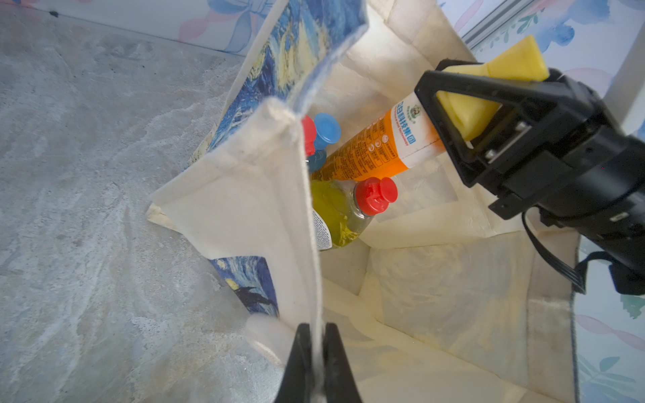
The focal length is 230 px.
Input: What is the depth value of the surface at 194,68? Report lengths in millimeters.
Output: 337 mm
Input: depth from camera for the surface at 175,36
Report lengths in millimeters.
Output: 345 mm
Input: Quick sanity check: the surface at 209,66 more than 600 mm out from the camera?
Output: no
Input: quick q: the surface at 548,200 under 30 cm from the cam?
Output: yes
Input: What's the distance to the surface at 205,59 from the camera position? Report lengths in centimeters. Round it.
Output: 35 cm
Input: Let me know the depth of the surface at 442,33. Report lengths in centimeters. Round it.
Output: 17 cm
